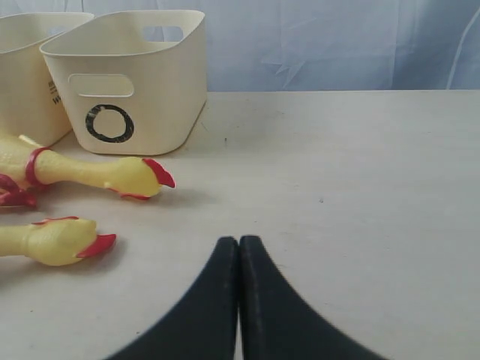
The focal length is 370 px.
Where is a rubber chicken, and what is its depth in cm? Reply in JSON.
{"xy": [62, 241], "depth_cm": 34.2}
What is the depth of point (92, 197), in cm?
43.9
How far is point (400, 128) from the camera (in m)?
0.545
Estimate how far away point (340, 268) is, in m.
0.335
